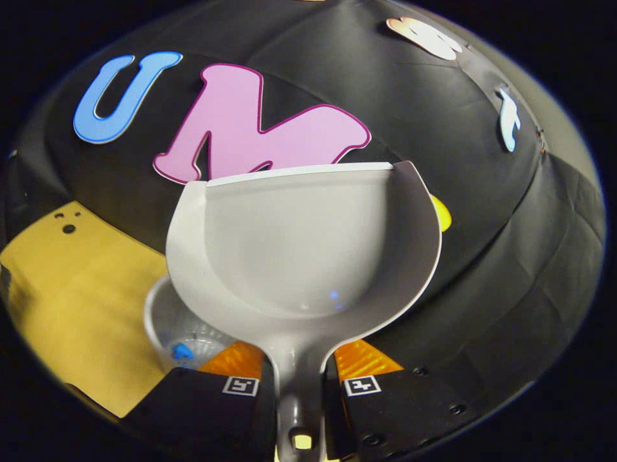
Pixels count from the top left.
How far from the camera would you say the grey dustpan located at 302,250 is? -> 6.3 in.
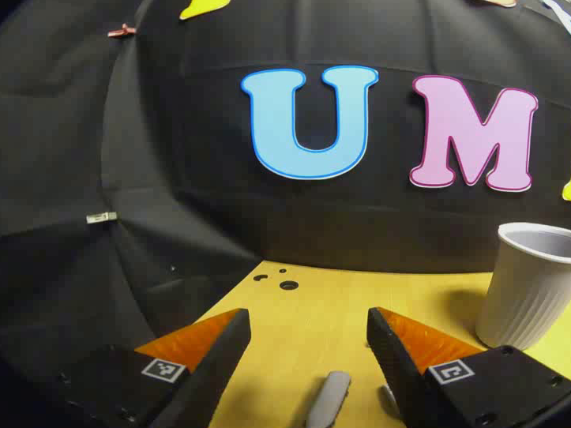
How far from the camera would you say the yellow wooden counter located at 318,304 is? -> 23.0 in.
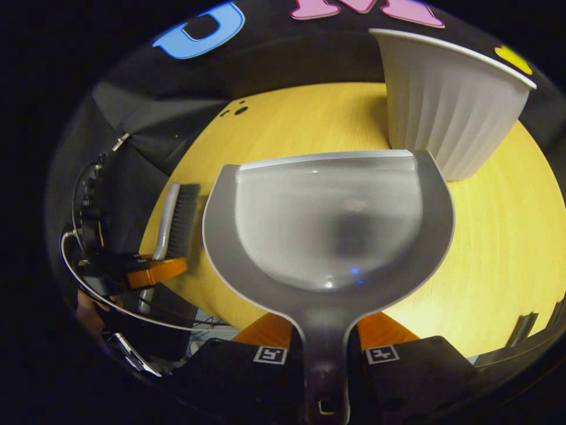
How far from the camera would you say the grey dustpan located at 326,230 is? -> 6.2 in.
